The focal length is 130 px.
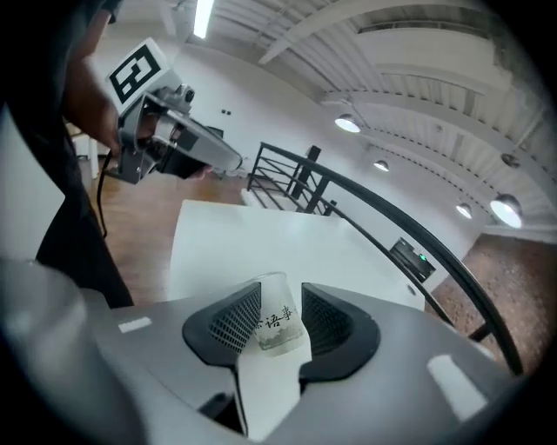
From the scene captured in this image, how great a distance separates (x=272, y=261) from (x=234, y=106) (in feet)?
11.862

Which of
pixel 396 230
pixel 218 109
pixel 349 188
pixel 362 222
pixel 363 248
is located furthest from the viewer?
pixel 362 222

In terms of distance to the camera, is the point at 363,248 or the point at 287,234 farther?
the point at 363,248

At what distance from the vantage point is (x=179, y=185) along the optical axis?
2024 mm

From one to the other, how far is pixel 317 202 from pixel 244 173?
2870 mm

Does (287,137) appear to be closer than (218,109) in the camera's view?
No

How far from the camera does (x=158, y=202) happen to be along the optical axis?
58.44 inches

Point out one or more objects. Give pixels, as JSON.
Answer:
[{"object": "small clear cup", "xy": [277, 324]}]

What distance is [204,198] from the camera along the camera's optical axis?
6.471ft

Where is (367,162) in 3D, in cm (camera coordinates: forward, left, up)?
(479.9, -381.4, 252.4)

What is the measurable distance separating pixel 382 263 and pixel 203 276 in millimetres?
637

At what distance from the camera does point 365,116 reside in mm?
2910

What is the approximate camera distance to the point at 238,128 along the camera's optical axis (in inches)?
107.86

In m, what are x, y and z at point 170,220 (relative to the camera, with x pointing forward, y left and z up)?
(1.355, 1.364, -0.003)

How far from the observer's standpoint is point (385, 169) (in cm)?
358.3

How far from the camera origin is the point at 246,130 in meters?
2.852

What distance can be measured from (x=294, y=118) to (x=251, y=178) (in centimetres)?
239.4

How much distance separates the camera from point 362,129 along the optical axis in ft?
12.015
